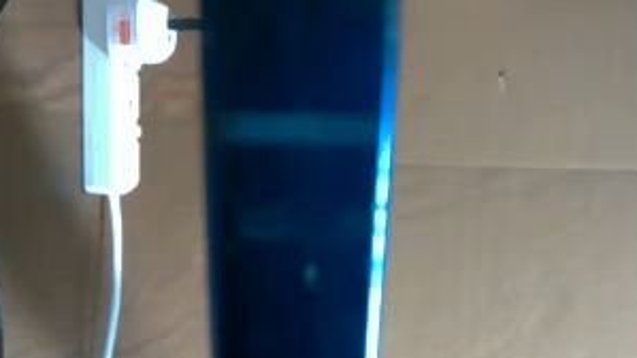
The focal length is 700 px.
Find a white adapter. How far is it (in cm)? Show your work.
Location: (126, 35)
Endpoints: (84, 59), (167, 59)
Apparent span = 167 - 84 = 83 px
True span: about 6.1 cm
Depth = focal length * true span / apparent span = 700 * 6.1 / 83 = 51.4 cm
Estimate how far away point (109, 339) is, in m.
0.577
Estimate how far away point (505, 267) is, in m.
0.898
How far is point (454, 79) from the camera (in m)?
0.882
